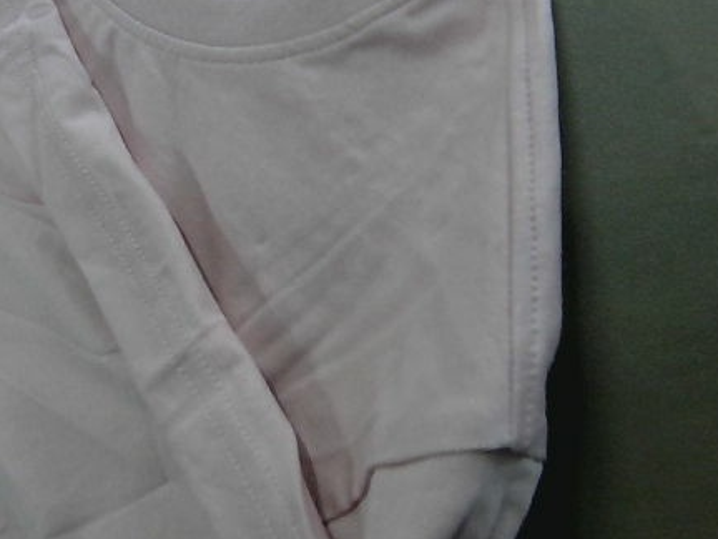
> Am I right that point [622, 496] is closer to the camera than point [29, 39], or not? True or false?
true
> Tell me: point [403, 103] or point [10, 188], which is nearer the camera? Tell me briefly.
The nearer one is point [403, 103].
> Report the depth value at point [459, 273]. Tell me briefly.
Approximately 0.187 m.
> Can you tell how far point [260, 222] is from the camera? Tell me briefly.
Estimated at 0.206 m.
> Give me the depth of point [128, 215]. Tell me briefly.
Roughly 0.210 m.
